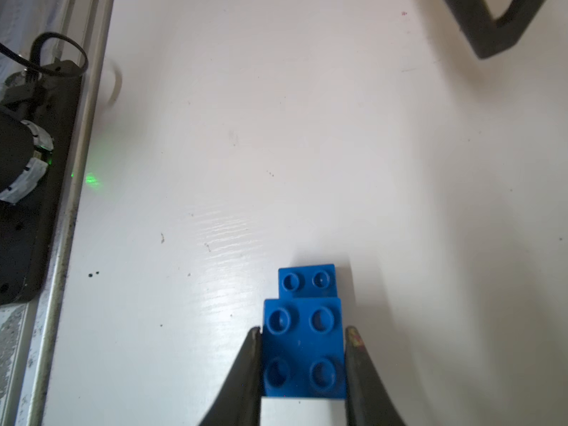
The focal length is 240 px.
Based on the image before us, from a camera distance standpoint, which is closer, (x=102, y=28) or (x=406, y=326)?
(x=406, y=326)

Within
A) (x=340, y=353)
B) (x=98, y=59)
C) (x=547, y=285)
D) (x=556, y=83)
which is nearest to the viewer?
(x=340, y=353)

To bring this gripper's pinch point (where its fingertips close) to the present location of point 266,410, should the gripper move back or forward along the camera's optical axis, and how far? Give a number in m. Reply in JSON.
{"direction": "forward", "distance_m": 0.034}

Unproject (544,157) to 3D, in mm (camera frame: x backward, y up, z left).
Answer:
(-132, 32, -159)

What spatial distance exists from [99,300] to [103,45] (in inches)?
9.37

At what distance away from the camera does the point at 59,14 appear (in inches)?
11.28

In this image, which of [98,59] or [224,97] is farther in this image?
[98,59]

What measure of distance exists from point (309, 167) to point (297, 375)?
0.113 meters

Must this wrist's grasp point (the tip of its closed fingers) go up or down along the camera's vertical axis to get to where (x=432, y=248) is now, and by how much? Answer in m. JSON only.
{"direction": "up", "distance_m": 0.030}

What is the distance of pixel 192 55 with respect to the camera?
0.214 metres

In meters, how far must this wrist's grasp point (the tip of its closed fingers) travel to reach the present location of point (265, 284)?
0.055

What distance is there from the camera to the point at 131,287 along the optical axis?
0.165 metres

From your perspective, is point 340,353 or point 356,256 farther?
point 356,256

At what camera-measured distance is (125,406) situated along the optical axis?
14.5 cm

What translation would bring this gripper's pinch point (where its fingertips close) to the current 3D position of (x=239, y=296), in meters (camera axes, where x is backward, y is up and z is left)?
(-0.052, 0.002, 0.035)

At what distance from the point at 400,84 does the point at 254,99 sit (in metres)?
0.109

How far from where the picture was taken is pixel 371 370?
0.073 m

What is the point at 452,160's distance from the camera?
14.3 cm

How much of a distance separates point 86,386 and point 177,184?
0.125 m

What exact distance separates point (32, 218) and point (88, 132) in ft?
0.251

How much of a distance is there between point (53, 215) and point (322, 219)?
0.668ft

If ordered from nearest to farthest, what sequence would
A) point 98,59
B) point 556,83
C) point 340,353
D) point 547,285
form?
point 340,353
point 547,285
point 556,83
point 98,59

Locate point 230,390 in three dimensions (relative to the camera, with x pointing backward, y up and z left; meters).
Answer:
(-0.071, -0.047, 0.015)

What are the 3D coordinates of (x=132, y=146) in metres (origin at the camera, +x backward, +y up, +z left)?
(-0.198, 0.049, 0.119)

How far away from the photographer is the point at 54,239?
189mm

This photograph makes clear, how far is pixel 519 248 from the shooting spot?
123 millimetres

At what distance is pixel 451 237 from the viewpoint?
0.132m
